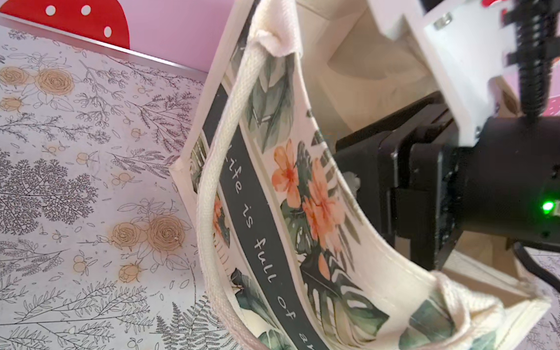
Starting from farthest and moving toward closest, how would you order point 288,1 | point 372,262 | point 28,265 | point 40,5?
point 40,5, point 28,265, point 288,1, point 372,262

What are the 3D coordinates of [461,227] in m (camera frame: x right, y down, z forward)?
(0.089, 0.025, 0.166)

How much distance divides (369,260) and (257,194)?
0.106 meters

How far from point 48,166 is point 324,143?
0.318 m

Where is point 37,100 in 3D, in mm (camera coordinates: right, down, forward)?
(-275, -77, 375)

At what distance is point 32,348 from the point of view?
24.8cm

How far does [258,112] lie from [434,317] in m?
0.135

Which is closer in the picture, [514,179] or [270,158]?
[514,179]

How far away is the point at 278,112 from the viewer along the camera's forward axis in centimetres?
18.6

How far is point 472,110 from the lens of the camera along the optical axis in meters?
0.155

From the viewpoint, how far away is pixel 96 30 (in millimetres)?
465

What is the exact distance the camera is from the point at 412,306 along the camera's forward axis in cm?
13.6

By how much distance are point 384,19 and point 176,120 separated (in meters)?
0.332

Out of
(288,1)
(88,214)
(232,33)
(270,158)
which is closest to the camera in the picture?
(288,1)

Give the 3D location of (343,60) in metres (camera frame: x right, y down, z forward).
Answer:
(0.043, -0.072, 0.244)

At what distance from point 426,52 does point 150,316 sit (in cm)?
29.3

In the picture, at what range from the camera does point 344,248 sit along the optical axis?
0.156 m

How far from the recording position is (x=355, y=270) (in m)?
0.152

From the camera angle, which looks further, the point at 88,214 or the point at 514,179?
the point at 88,214

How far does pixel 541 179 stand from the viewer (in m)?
0.145

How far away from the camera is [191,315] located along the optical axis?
1.023 ft

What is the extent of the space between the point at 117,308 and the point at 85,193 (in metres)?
0.122

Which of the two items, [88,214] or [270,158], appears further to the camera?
[88,214]
